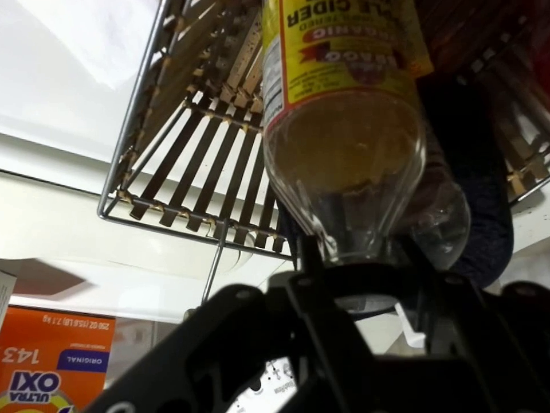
From the camera's point of view, which is nearer: point (381, 112) or point (129, 250)? Answer in a sentence.
Checking point (381, 112) against point (129, 250), the one with less depth is point (381, 112).

i need the depth for point (179, 66)
Answer in a sentence.
The distance between the lens and point (179, 66) is 23.1 cm.

Would point (186, 123) be farther from the viewpoint than point (78, 21)? Yes or no?
yes

So how far away from us is point (205, 182) in this picture? Answer in a sentence.
Point (205, 182) is at a depth of 29.8 cm.

Depth reading at point (450, 38)? Answer in a sentence.
The distance between the camera and point (450, 38) comes out to 27.9 cm.

